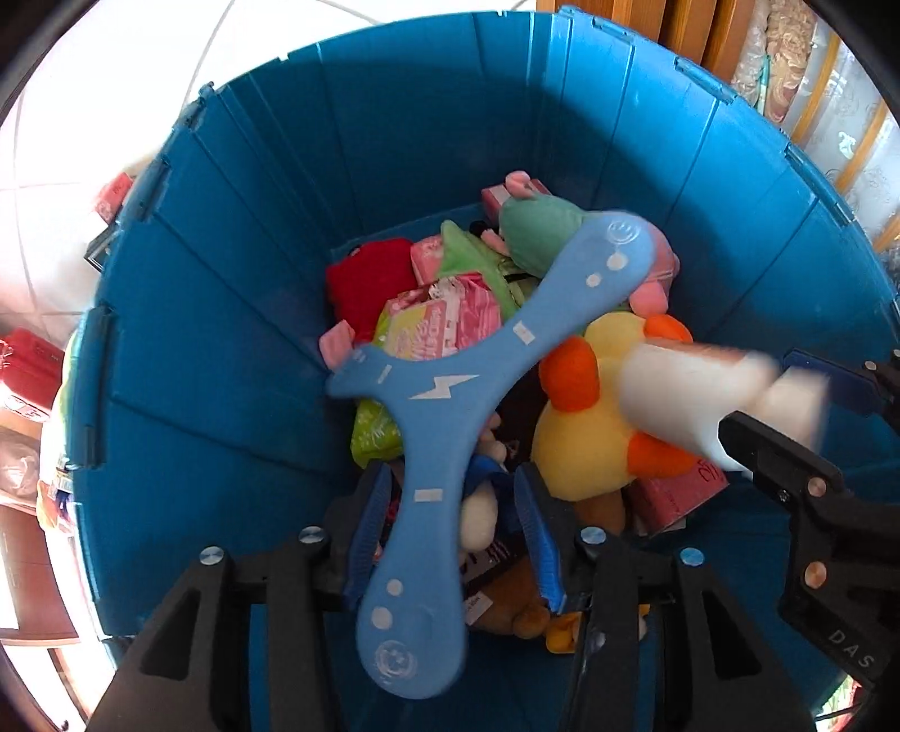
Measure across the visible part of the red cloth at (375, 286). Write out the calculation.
True span ≈ 9.1 cm
Opposite edges: (335, 313), (411, 264)
Apparent span = √((411 − 335)² + (313 − 264)²) = 90 px
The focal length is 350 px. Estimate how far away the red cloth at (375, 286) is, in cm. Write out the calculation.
Distance = focal length × true span / apparent span = 350 × 9.1 / 90 = 35.4 cm
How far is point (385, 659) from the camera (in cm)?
10.9
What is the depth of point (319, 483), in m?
0.21
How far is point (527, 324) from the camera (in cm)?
17.0
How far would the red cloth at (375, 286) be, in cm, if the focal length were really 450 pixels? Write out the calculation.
Distance = focal length × true span / apparent span = 450 × 9.1 / 90 = 45.5 cm
